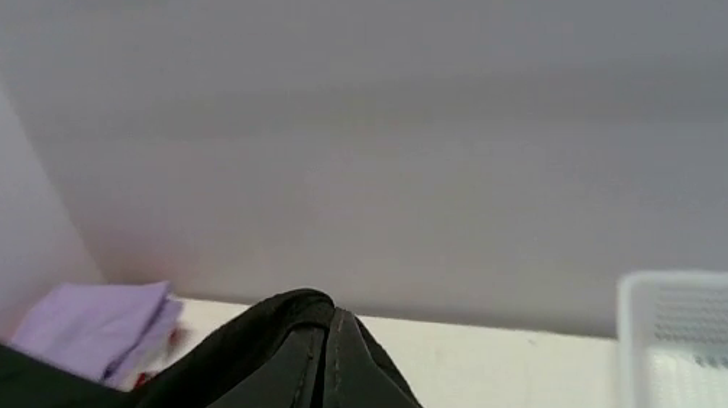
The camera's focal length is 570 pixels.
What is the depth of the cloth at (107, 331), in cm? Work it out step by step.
Physical span ≈ 25.1 cm
Opposite edges: (15, 333), (171, 331)
Span in pixels = √((171 - 15)² + (333 - 331)²) = 156 px
Depth = focal length × physical span / span in pixels = 570 × 25.1 / 156 = 91.7 cm
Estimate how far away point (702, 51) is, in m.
0.575
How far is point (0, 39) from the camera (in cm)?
86.7
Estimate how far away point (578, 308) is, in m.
0.807
